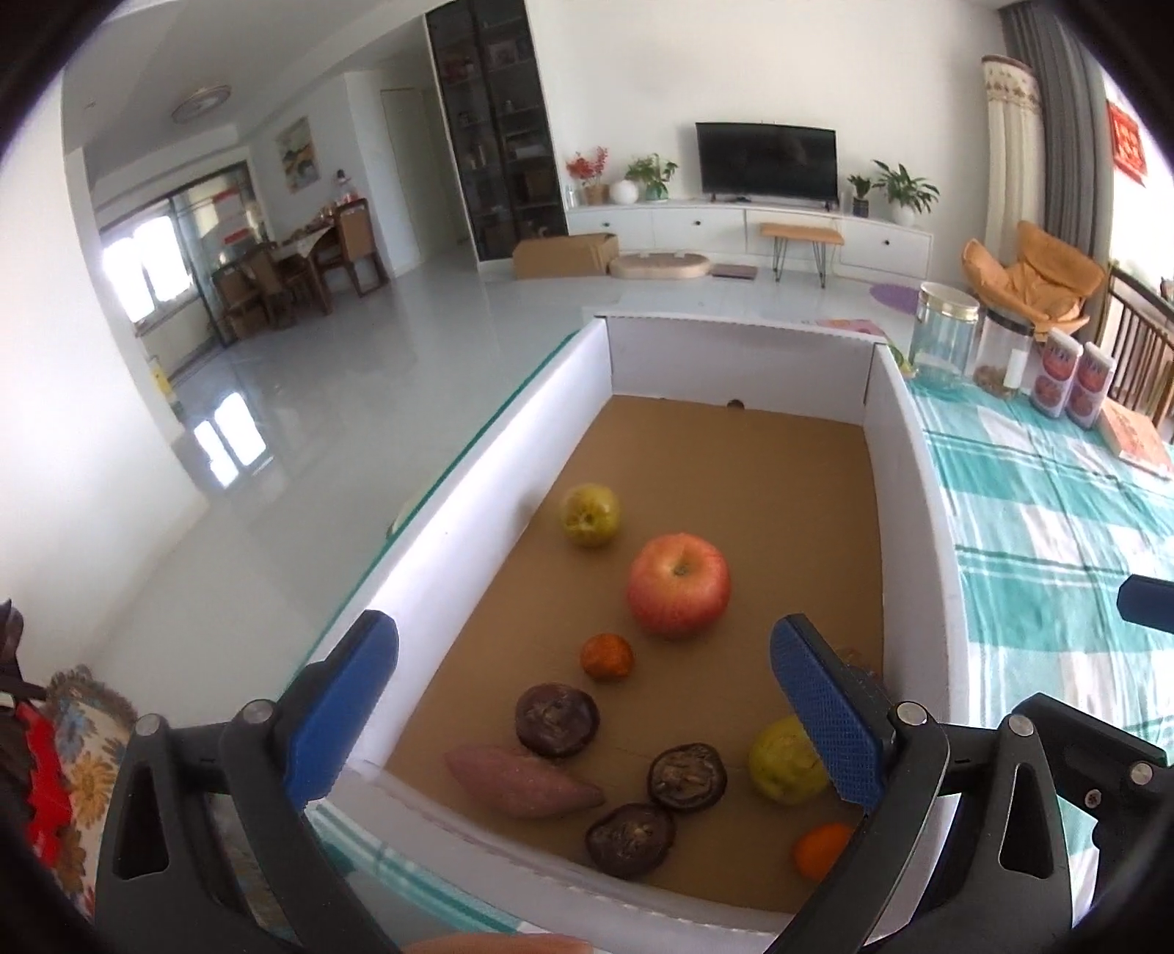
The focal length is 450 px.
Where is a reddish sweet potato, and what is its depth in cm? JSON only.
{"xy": [523, 782], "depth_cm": 20.0}
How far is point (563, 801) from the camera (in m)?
0.19
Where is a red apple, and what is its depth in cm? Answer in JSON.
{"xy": [679, 593], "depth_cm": 25.6}
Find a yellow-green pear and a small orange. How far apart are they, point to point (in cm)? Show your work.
Yellow-green pear: at (589, 514), depth ~ 32.6 cm
Small orange: at (607, 655), depth ~ 25.7 cm
Offset across the image ~ 8.1 cm
Depth offset = 32.6 - 25.7 = 6.9 cm
Total distance = sqrt(offset across the image**2 + depth offset**2) = sqrt(8.1**2 + 6.9**2) = 10.6 cm
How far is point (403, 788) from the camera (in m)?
0.21
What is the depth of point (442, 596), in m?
0.27
